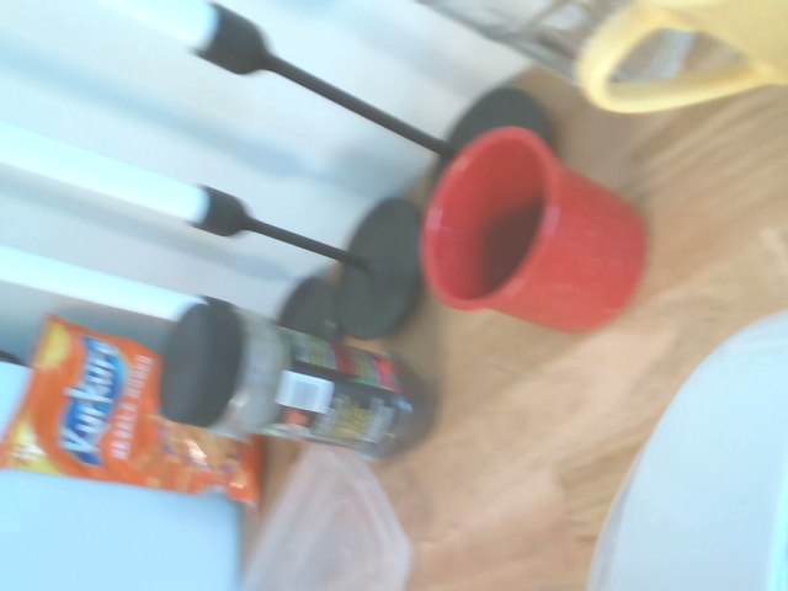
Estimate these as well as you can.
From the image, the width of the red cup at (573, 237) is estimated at 7 centimeters.
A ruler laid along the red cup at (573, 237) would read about 10 centimeters.
